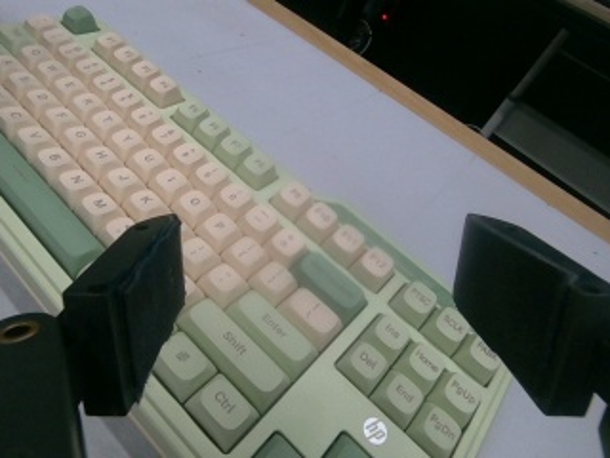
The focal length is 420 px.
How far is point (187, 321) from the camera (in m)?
0.168
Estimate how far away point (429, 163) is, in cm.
37.1
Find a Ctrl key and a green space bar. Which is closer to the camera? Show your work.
Ctrl key: pixel (222, 411), depth ≈ 14.8 cm
Green space bar: pixel (54, 224), depth ≈ 18.0 cm
Depths: 14.8 < 18.0
Answer: Ctrl key
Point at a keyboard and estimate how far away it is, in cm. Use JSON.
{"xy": [325, 359], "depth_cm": 17.9}
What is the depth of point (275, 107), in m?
0.356
